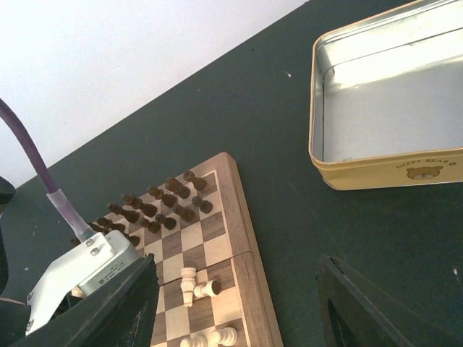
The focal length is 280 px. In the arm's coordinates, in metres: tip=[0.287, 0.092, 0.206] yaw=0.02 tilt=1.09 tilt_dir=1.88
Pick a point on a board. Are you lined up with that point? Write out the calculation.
Board: at (215, 243)
Spot straight below the gripper: (348, 320)
Offset right in the picture ≈ -0.120 m
Offset up in the picture ≈ 0.080 m
Picture right, in the arm's axes = (cos(yaw), sin(yaw)) = (cos(0.02), sin(0.02)) = (1.000, 0.020)
Picture up, in the arm's axes = (-sin(yaw), cos(yaw)) = (-0.020, 1.000)
Move = offset right × picture right + offset up × picture up = -0.120 × (1.000, 0.020) + 0.080 × (-0.020, 1.000) = (-0.122, 0.078) m
Goal = tip + move = (0.287, 0.092) + (-0.122, 0.078) = (0.165, 0.170) m
Distance to move = √((-0.122)² + 0.078²) = 0.145 m
Lined up (within 0.02 m)? 0.145 ≥ 0.02, so no
